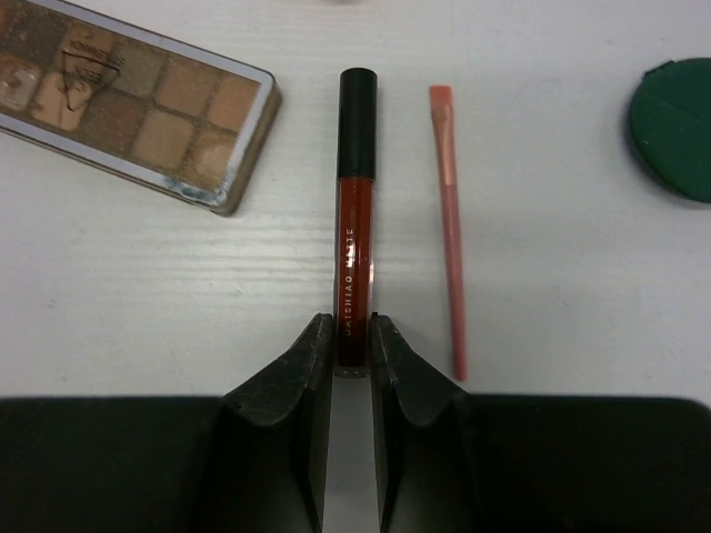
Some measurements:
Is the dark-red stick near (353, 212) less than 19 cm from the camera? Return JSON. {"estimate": true}
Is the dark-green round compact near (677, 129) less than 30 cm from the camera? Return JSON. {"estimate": true}
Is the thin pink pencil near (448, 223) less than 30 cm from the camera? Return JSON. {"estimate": true}
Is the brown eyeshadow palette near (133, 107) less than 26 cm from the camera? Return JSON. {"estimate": true}
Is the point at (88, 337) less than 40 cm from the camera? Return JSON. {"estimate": true}
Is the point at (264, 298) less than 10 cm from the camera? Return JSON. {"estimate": false}
